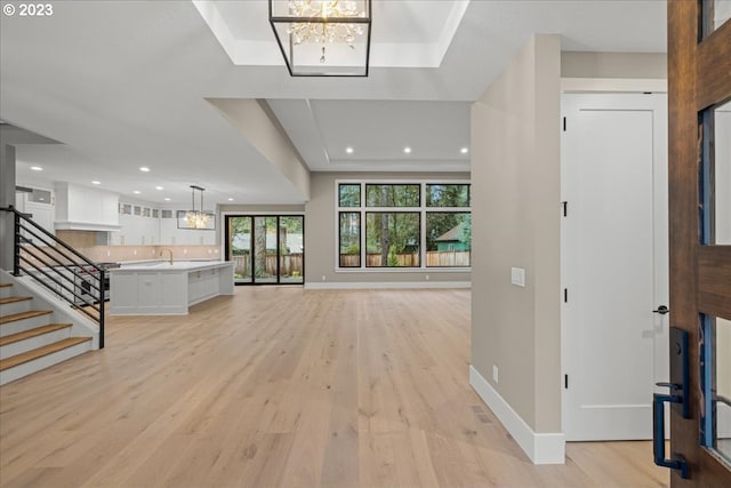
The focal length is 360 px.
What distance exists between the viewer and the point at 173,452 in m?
2.30

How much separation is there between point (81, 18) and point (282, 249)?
9609mm

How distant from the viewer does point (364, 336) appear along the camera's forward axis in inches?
204

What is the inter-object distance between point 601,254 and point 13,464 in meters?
3.89

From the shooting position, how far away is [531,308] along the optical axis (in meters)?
2.29

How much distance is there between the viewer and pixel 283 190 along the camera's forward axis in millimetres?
8789

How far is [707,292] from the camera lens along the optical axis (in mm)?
759

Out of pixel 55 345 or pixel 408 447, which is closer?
pixel 408 447

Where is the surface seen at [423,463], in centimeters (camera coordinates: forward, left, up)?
(220, -35, -132)

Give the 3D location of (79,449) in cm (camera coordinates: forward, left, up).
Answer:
(233, 183, -131)

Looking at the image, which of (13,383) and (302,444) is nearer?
(302,444)

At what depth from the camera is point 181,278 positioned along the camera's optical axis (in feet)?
22.2

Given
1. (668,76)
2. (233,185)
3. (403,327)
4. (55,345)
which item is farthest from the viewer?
(233,185)

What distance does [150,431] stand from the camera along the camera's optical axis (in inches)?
100

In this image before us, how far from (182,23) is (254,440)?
2.75 meters

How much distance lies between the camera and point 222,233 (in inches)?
466

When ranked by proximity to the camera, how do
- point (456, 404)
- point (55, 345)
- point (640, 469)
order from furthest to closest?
point (55, 345) → point (456, 404) → point (640, 469)

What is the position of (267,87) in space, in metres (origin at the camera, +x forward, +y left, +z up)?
(3.21, 0.86, 1.38)

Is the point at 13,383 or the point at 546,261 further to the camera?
the point at 13,383

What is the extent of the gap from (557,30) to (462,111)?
12.0 ft

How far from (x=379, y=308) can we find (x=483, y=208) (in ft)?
15.4

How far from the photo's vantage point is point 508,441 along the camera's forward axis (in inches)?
95.7

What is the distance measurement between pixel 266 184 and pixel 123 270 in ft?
10.4
